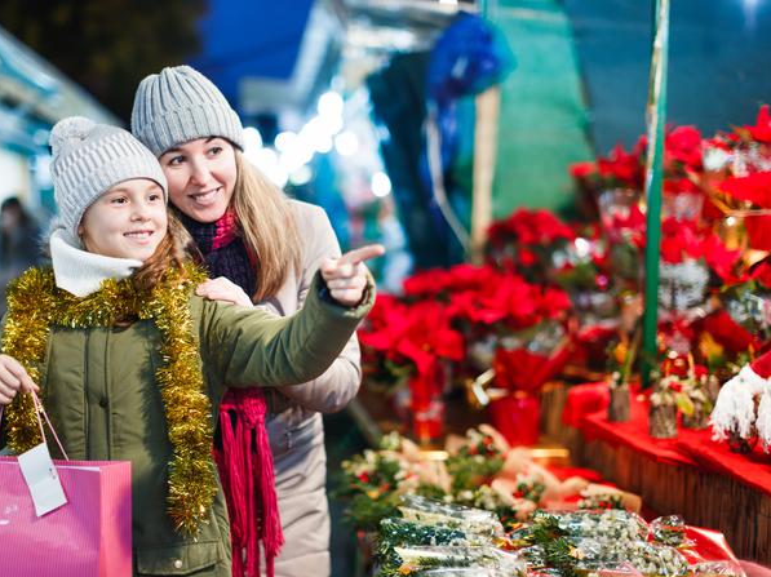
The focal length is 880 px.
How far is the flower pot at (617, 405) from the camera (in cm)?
276.0
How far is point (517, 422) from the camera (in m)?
3.574
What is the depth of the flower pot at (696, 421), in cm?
254.1
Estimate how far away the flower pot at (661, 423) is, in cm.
251.4
